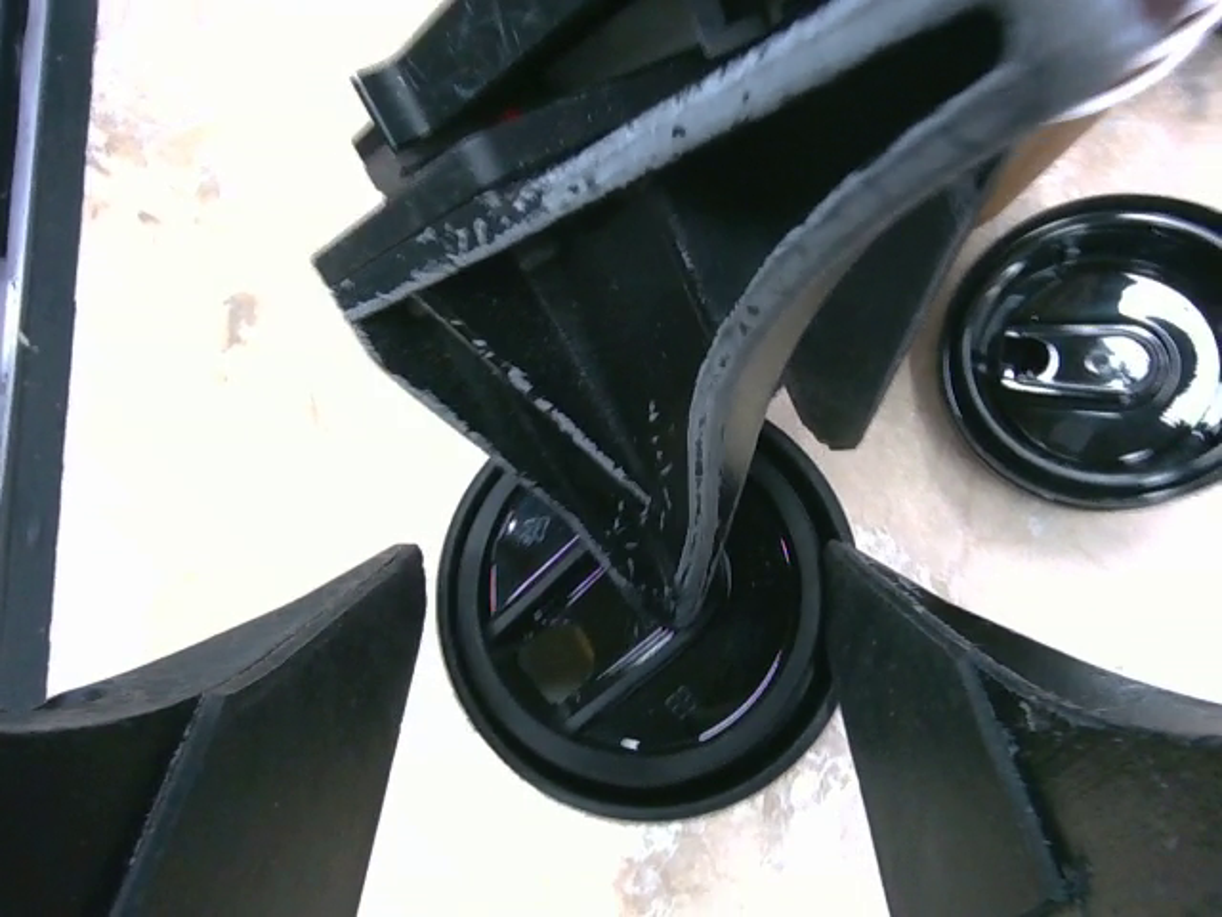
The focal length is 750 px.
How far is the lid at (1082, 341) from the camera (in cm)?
21.7
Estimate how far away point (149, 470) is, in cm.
27.6
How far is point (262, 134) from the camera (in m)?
0.295
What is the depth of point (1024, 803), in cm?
7.3
